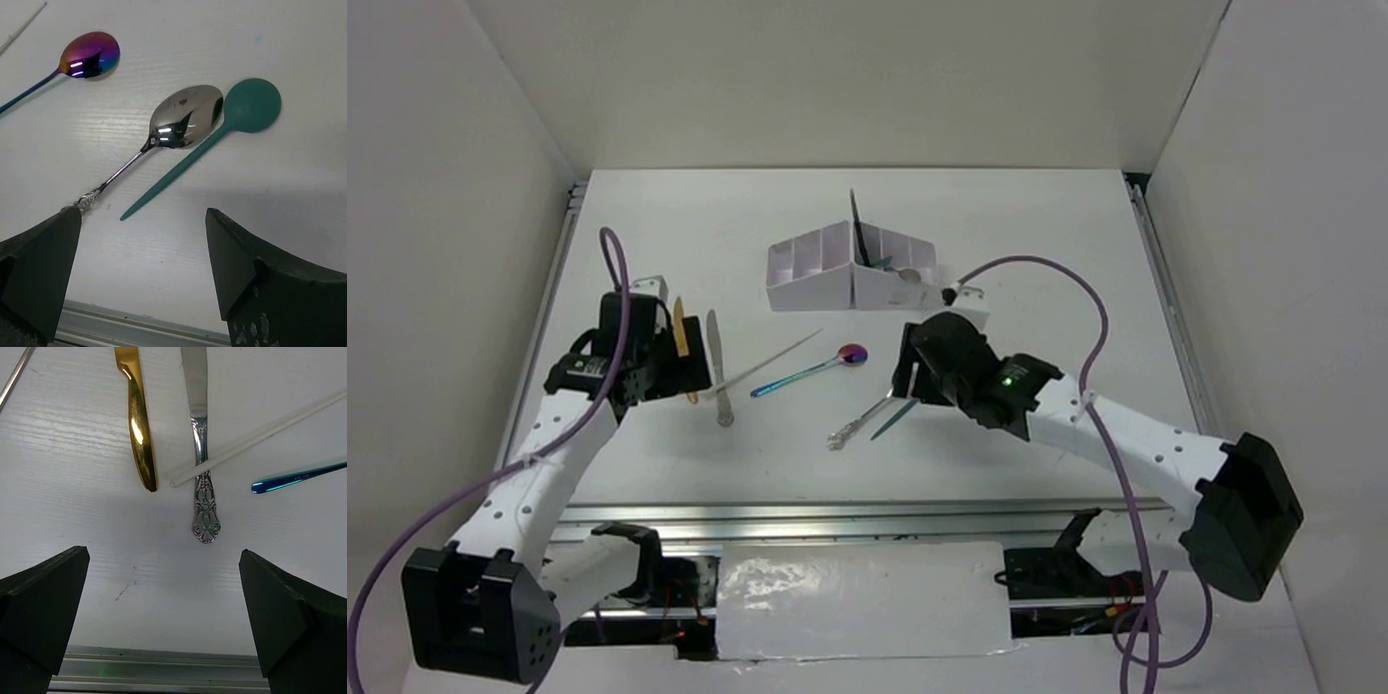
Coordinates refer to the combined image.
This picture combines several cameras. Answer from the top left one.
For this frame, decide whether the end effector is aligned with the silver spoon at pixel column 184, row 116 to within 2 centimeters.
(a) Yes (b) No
b

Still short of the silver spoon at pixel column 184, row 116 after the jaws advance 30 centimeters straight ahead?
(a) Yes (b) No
b

